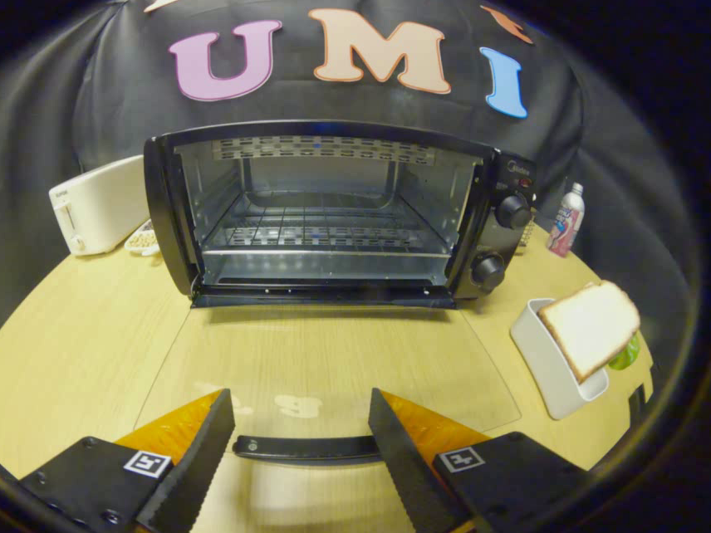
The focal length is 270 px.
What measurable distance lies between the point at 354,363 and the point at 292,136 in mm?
196

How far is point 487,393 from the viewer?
0.194 meters

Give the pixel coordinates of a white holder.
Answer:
(550,362)

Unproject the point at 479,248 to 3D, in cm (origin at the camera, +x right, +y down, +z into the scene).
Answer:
(11.3, -2.0, 22.9)

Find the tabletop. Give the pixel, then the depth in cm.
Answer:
(82, 354), 14.3 cm

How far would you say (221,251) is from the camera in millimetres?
204

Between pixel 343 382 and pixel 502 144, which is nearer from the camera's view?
pixel 343 382

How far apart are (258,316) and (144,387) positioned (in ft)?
0.412

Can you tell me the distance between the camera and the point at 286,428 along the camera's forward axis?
0.148m

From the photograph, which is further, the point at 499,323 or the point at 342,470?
the point at 499,323

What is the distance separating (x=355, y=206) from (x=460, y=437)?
1.198 feet

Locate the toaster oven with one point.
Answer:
(340, 212)

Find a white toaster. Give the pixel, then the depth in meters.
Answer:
[99, 205], 0.255 meters

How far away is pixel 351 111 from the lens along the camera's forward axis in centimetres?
55.2

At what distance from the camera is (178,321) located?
0.205 metres

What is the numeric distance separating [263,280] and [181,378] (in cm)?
11.8

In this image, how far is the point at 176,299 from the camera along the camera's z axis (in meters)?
0.229

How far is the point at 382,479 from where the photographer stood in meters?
0.123

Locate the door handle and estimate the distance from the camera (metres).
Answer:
[305, 449], 0.125 metres

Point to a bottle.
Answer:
(566, 221)

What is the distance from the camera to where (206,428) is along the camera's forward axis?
8.1 cm

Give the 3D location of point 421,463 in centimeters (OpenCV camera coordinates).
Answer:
(2.7, 7.4, 6.7)
